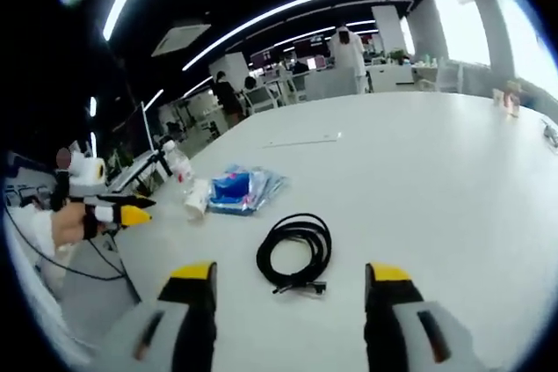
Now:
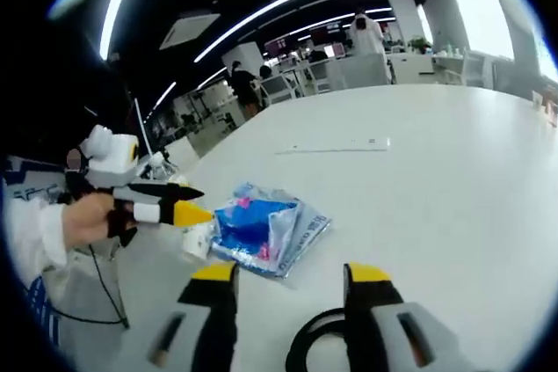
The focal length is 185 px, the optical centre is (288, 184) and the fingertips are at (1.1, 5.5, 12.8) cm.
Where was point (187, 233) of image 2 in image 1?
[192, 194]
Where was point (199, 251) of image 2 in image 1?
[200, 206]
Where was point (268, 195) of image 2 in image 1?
[249, 171]
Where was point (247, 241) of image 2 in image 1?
[234, 196]
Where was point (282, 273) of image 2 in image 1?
[256, 207]
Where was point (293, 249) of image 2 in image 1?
[264, 195]
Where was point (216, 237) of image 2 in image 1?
[212, 198]
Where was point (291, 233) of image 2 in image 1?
[263, 187]
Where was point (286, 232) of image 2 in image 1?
[260, 186]
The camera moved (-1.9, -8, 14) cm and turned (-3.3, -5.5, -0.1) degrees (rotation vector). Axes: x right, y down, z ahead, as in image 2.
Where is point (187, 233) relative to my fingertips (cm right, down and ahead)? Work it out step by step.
Match in image 1: (192, 194)
Lens distortion: too large to triangulate
Depth: about 25.8 cm
Right of the camera: about -16.3 cm
Down from the camera: about 8.0 cm
From the fingertips = (right, down, depth) - fingertips = (-16.3, 8.0, 25.8) - (1.1, 5.5, 12.8) = (-17.4, 2.5, 13.0) cm
Between the fingers? no
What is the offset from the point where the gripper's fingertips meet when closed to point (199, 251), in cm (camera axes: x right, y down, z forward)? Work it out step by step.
Match in image 1: (200, 206)
Lens distortion: too large to triangulate
Depth: about 25.0 cm
Right of the camera: about -14.0 cm
Down from the camera: about 10.6 cm
From the fingertips = (right, down, depth) - fingertips = (-14.0, 10.6, 25.0) - (1.1, 5.5, 12.8) = (-15.1, 5.1, 12.2) cm
Between the fingers? no
